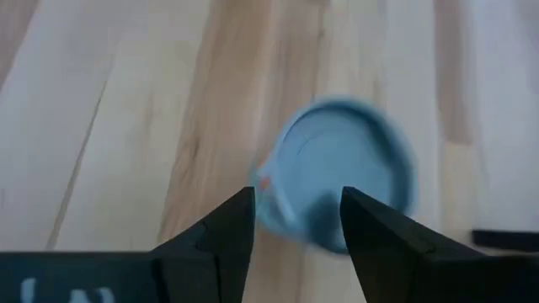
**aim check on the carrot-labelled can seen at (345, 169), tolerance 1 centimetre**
Nope.

